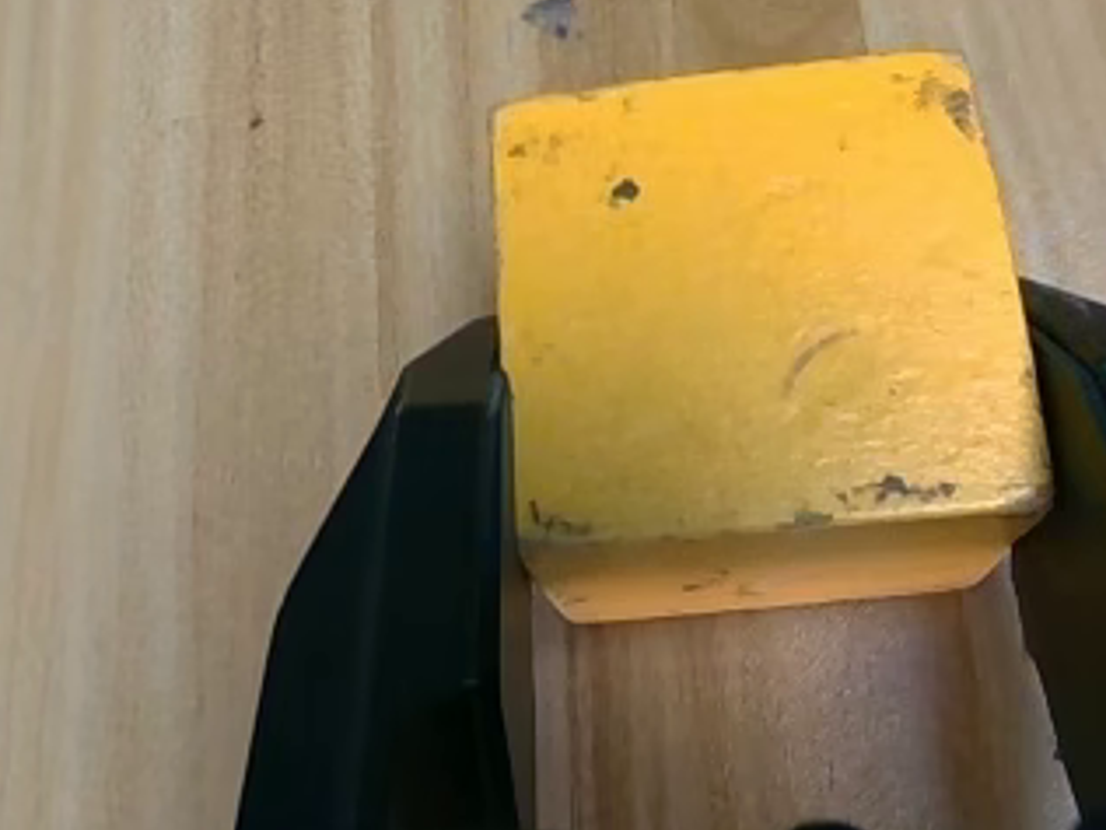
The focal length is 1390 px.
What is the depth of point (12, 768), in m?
0.143
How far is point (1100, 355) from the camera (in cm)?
10.0
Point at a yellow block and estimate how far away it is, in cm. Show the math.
Pixel: (761, 302)
Opposite edges: (507, 361), (1019, 312)
Size in pixels = √((1019 − 507)² + (361 − 312)²) = 514 px
Real size ≈ 3.9 cm
Distance from the camera = focal length × real size / size in pixels = 1390 × 3.9 / 514 = 10.5 cm
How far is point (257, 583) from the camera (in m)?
0.146
